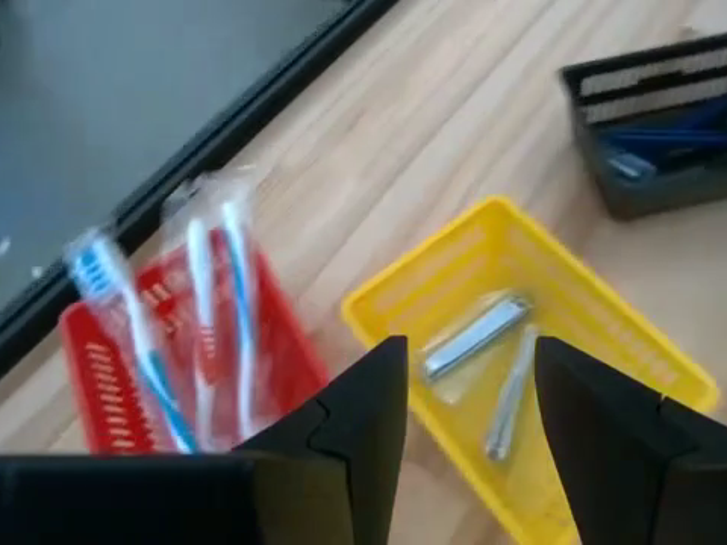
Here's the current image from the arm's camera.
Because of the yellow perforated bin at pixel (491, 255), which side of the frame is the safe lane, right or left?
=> left
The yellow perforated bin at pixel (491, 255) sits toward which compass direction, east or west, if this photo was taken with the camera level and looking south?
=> west
